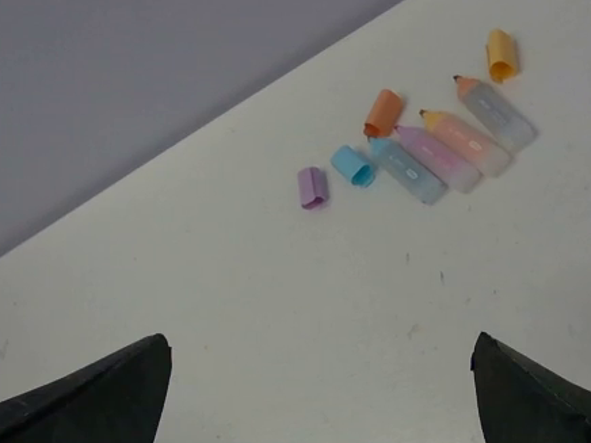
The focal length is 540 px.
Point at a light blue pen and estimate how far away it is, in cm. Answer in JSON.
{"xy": [388, 152], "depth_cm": 47.4}
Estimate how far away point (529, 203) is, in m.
0.398
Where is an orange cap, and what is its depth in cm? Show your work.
Location: (385, 111)
Opposite edges: (373, 136), (394, 94)
Apparent size = sqrt((394 - 373)^2 + (136 - 94)^2) = 47 px
Real size ≈ 4.3 cm
Distance from the camera = focal length * real size / apparent size = 540 * 4.3 / 47 = 49.4 cm
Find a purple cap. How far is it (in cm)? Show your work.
Location: (313, 179)
Opposite edges: (310, 167), (315, 207)
Apparent size = sqrt((315 - 310)^2 + (207 - 167)^2) = 40 px
Real size ≈ 3.9 cm
Distance from the camera = focal length * real size / apparent size = 540 * 3.9 / 40 = 52.6 cm
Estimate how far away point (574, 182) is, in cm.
38.7
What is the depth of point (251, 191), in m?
0.563
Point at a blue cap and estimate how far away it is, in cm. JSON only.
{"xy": [349, 161], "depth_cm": 48.6}
